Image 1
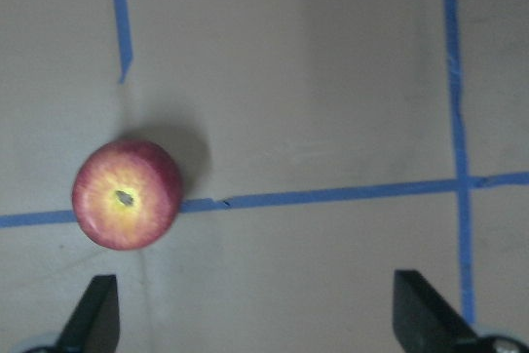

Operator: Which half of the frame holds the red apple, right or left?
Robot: Left.
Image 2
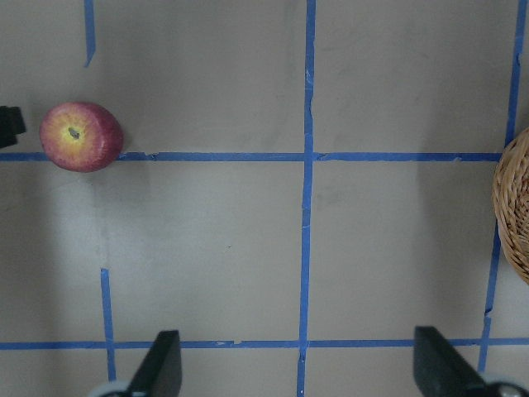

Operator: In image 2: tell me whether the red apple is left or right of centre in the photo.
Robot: Left.
